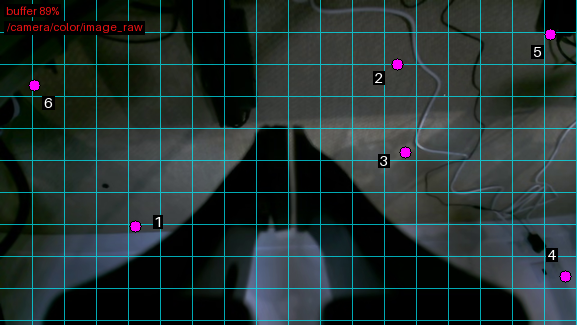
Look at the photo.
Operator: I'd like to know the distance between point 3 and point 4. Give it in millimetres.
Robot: Roughly 1136 mm
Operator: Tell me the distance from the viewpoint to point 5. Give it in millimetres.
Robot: Roughly 553 mm
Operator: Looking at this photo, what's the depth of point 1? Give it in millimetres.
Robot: Roughly 1149 mm
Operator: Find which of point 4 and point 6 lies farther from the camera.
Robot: Point 4
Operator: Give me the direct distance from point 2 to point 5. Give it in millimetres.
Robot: Roughly 342 mm
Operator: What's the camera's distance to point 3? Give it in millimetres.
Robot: Roughly 841 mm
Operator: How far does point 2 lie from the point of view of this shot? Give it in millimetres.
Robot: Roughly 603 mm
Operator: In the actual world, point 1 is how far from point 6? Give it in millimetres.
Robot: Roughly 726 mm
